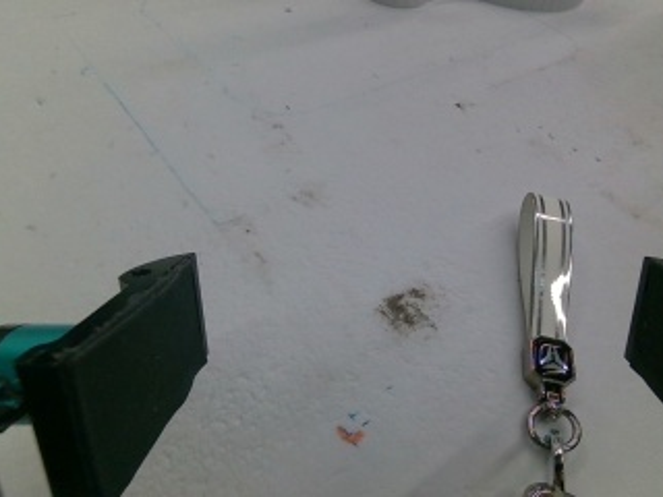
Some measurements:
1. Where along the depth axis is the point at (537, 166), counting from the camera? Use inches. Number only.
9.6
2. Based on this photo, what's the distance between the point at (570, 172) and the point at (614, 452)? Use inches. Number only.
6.1
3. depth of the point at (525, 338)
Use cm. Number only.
17.4
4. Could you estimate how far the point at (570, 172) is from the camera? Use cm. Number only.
24.4
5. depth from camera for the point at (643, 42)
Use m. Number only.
0.372
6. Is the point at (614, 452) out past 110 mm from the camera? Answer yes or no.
Yes
